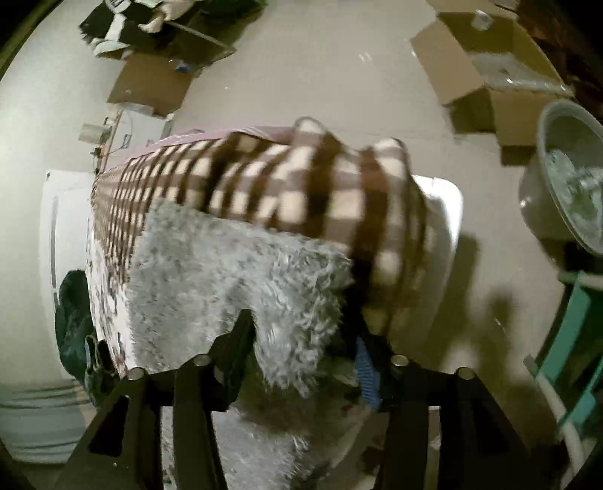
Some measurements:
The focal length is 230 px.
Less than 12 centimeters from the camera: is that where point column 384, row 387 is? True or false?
true
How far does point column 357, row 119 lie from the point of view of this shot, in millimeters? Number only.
778
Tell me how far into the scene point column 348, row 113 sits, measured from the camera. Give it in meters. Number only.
0.801
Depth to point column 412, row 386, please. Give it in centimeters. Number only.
6.0
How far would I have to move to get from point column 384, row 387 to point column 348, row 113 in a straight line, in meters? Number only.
0.978
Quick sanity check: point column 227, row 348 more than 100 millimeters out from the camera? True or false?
false
